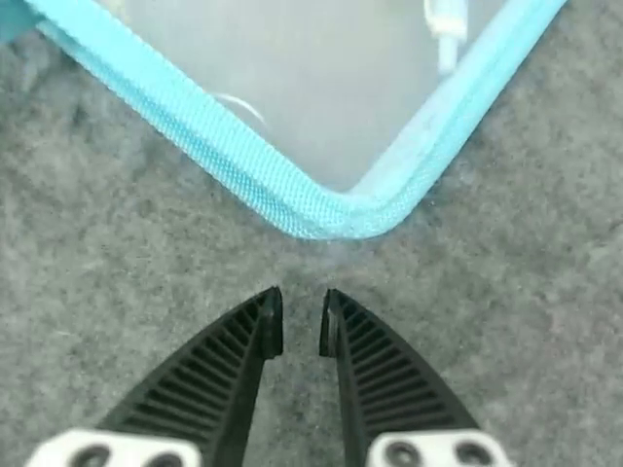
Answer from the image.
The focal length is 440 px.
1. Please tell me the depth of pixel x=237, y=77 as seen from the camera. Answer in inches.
The camera is separated from pixel x=237, y=77 by 5.5 in.
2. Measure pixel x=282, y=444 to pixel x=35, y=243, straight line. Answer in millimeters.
The actual distance between pixel x=282, y=444 and pixel x=35, y=243 is close to 95 mm.
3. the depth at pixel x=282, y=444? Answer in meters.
The camera is separated from pixel x=282, y=444 by 0.134 m.
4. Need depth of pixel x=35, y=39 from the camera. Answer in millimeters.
The distance between the lens and pixel x=35, y=39 is 134 mm.
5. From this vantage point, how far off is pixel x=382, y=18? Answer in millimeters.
Pixel x=382, y=18 has a depth from the camera of 148 mm.
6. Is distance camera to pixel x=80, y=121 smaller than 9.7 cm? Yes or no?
No
